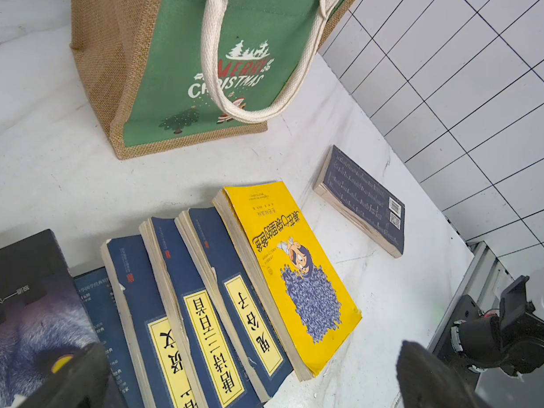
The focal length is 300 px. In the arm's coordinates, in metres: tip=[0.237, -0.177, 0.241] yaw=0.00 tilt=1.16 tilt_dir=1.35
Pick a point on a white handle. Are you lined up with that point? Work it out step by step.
White handle: pixel (211, 37)
Going straight down, the gripper lands at: (138, 395)
Offset right in the picture ~ -0.017 m, after correcting for the viewing angle (in raw pixels, the point is right of the landing spot)
Offset up in the picture ~ 0.216 m
Picture right, in the arm's axes = (cos(yaw), sin(yaw)) = (cos(0.00), sin(0.00)) = (1.000, 0.000)
Picture up, in the arm's axes = (-sin(yaw), cos(yaw)) = (0.000, 1.000)
Move = offset right * picture right + offset up * picture up = -0.017 * (1.000, 0.000) + 0.216 * (0.000, 1.000) = (-0.017, 0.216) m
Goal = tip + move = (0.237, -0.177) + (-0.017, 0.216) = (0.220, 0.039) m
Length of the move = sqrt((-0.017)**2 + 0.216**2) = 0.217 m
Lined up (within 0.02 m)? 0.217 >= 0.02, so no
